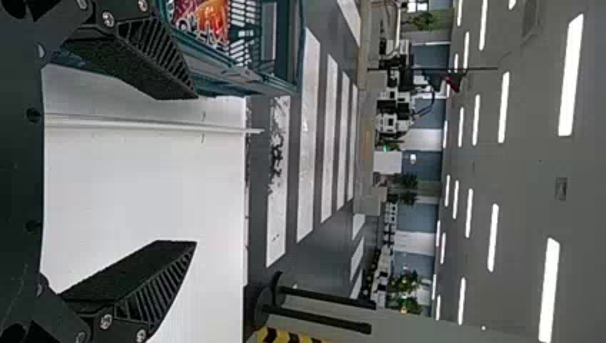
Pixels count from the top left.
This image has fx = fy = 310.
Operator: How long would a straight line from point (575, 23) to point (315, 256) be, in metres?
Robot: Approx. 3.9 m.
Operator: How far does point (582, 315) sit from point (333, 312), in metres?
Robot: Approx. 2.3 m.
Operator: Calculate the distance from point (348, 275) to point (589, 263). (in metres)
Robot: Approx. 4.4 m.
Operator: Say the depth of point (315, 256). (in metres)
Robot: Approx. 4.0 m.
